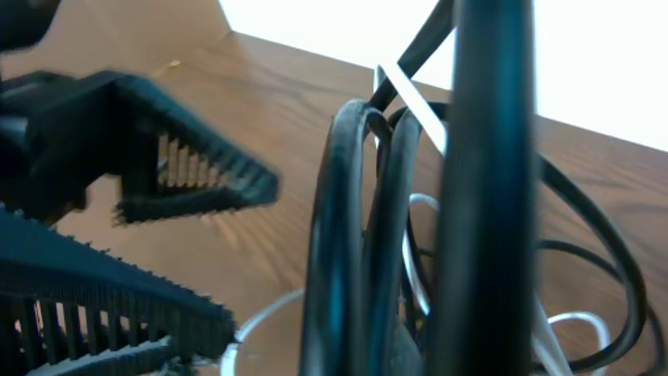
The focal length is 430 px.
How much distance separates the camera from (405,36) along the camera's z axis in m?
0.58

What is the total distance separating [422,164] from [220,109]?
374mm

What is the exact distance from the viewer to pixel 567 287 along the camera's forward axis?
34.8cm

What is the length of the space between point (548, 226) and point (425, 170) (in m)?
0.15

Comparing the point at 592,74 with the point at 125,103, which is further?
the point at 592,74

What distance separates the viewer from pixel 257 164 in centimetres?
18.7

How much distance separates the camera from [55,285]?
0.307ft

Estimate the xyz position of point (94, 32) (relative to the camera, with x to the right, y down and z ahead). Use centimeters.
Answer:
(-41.7, -27.1, 76.9)

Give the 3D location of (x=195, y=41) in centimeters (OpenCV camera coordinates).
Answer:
(-28.1, -29.8, 89.1)

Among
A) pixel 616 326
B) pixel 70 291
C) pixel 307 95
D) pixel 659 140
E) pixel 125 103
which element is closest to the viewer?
pixel 70 291

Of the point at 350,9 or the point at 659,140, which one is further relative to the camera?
the point at 350,9

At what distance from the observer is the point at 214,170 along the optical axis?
0.620 feet

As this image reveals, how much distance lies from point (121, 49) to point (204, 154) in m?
0.74

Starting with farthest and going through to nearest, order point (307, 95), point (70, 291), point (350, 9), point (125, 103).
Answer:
point (307, 95) → point (350, 9) → point (125, 103) → point (70, 291)

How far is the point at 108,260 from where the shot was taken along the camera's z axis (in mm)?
102

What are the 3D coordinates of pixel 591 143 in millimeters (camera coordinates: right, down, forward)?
(278, -48, 447)

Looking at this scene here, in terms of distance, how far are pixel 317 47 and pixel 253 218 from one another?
0.37 meters

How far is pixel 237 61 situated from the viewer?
819 mm

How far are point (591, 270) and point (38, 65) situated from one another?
0.85m

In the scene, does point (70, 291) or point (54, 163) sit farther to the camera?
point (54, 163)

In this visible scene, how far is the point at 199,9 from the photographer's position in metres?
0.87

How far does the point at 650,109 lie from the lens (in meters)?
0.41
